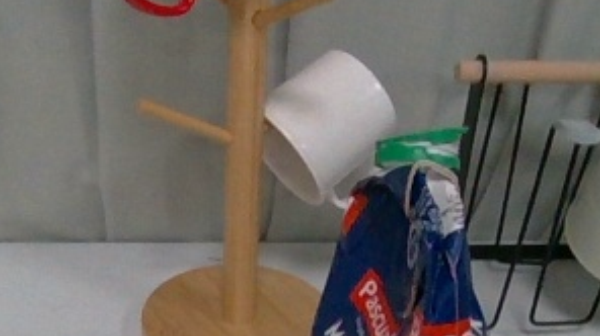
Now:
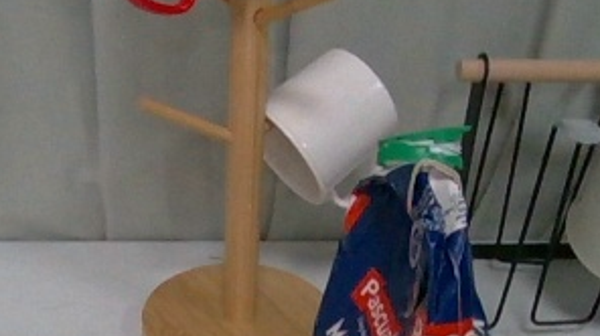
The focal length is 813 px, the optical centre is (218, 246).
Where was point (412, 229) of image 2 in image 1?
[410, 230]
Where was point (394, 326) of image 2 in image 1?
[392, 327]
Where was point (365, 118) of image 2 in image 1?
[364, 119]
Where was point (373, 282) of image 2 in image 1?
[372, 283]
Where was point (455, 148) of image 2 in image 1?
[452, 149]
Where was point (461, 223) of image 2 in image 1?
[458, 224]
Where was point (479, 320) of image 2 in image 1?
[477, 321]
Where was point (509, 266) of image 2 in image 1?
[508, 266]
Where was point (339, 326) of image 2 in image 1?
[337, 327]
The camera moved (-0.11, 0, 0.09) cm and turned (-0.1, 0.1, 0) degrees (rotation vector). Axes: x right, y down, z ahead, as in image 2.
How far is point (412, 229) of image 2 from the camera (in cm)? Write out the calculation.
Same point in image 1: (410, 230)
Lens distortion: small
Corrected for the turn = (410, 230) rotated by (0.1, -0.1, 0) degrees = (409, 229)
Parallax in x = 409 − 412 = -3 px, too small to triangulate
Depth by eye ≈ 27.3 cm
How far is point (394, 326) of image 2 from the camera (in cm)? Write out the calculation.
Same point in image 1: (392, 327)
Lens distortion: small
Corrected for the turn = (392, 327) rotated by (0.1, -0.1, 0) degrees = (390, 326)
Parallax in x = 390 − 394 = -4 px, too small to triangulate
Depth by eye ≈ 30.4 cm
